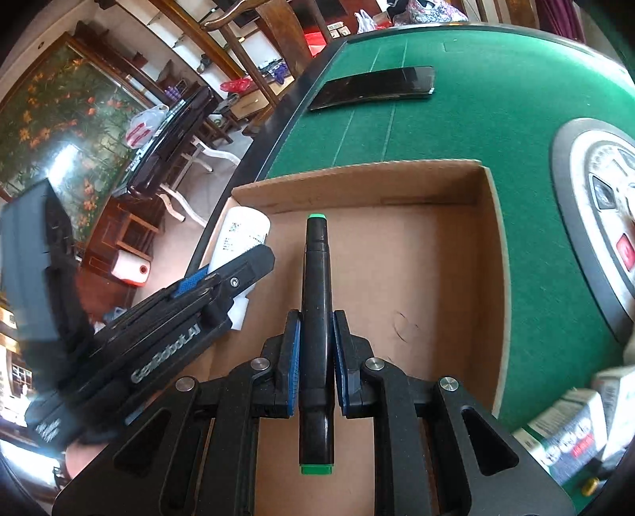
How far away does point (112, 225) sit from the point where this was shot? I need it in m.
1.798
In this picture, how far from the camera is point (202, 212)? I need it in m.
1.828
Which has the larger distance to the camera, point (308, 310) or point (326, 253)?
point (326, 253)
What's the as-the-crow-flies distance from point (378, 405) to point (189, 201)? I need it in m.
2.397
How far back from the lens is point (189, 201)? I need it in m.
2.055
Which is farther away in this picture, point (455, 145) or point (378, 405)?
point (455, 145)
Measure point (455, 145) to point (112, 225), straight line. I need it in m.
2.682
